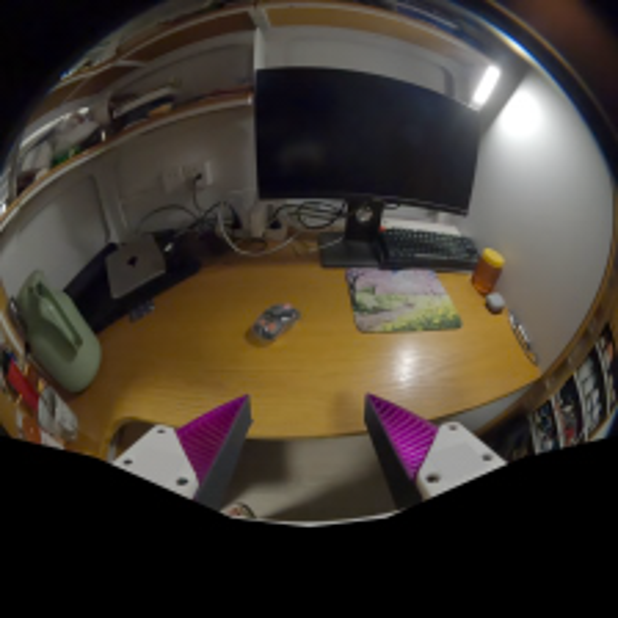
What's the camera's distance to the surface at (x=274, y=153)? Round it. 0.44 metres
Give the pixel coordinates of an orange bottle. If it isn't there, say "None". (x=489, y=271)
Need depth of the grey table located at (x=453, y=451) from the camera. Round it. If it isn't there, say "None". None
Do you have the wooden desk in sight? yes
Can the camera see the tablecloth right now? no
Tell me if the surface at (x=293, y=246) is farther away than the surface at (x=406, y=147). yes
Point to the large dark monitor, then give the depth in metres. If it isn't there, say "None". (x=362, y=133), 0.41 metres
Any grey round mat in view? no
